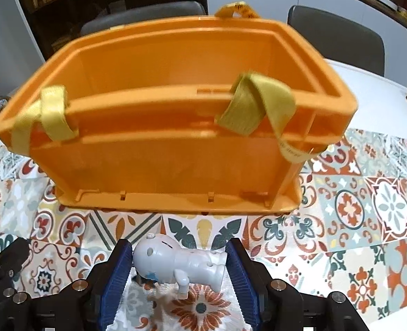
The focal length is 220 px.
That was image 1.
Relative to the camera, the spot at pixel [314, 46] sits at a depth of 18.8 inches.
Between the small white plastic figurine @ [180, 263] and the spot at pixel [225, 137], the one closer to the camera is the small white plastic figurine @ [180, 263].
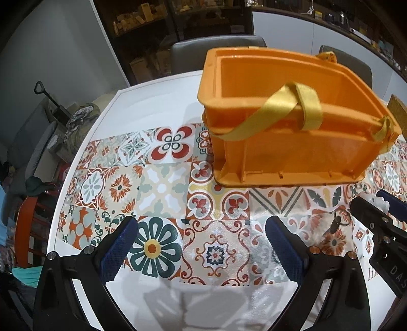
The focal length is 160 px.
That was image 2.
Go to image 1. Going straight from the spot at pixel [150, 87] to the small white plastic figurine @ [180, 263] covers 10.3 inches.
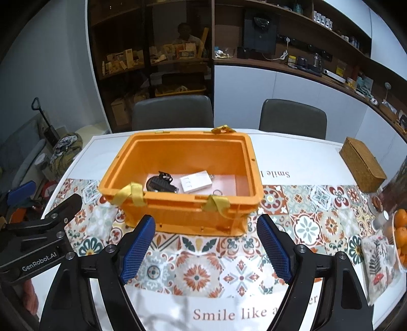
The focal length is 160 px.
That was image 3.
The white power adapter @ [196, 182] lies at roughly 15.8 inches from the camera.
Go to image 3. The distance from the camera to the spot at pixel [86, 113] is 49.1 inches.
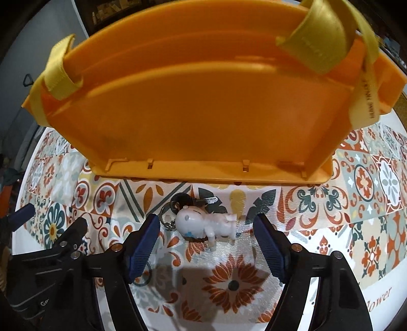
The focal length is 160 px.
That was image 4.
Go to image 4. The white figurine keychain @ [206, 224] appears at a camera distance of 4.6 inches.
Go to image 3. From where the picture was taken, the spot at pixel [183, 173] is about 17.3 inches away.
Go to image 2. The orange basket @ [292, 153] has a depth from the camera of 6.4 inches.
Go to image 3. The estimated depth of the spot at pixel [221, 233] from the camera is 12.7 inches.
